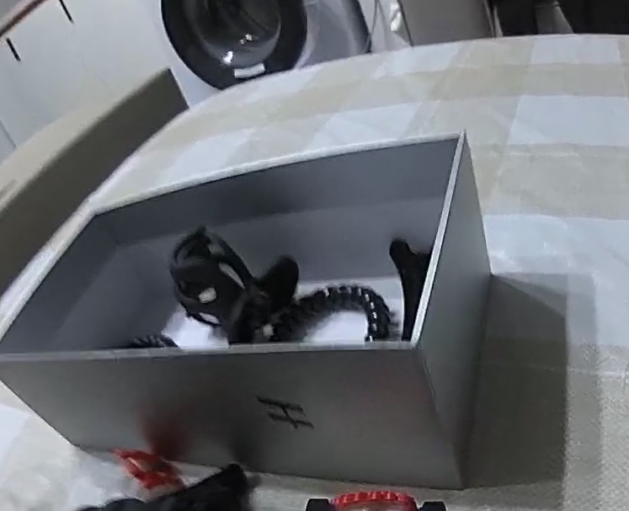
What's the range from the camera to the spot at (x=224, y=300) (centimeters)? 20.2cm.
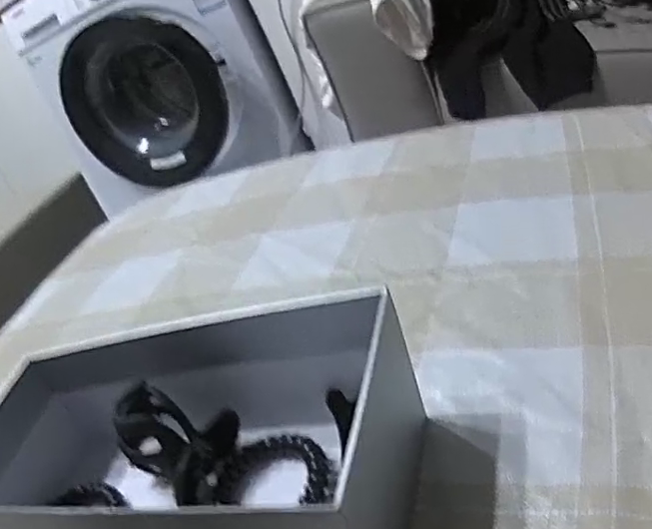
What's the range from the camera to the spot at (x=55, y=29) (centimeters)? 137.8cm.
